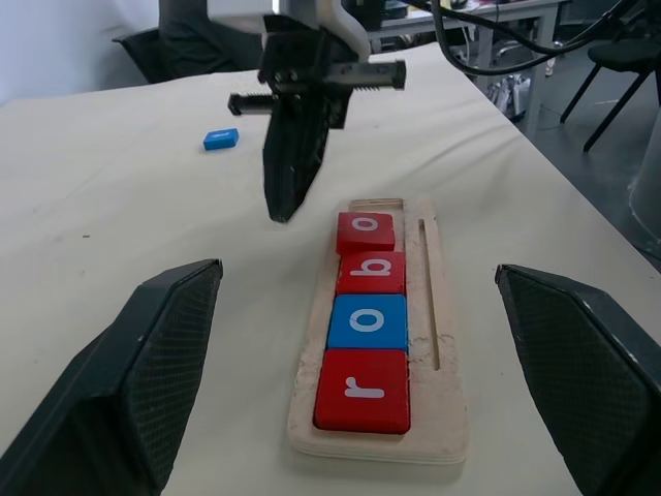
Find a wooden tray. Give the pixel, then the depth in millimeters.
<438, 340>, 150 mm

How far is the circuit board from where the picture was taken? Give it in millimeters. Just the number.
No circuit board visible.

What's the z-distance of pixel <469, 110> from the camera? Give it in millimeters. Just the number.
384

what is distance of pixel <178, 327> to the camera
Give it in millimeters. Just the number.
73

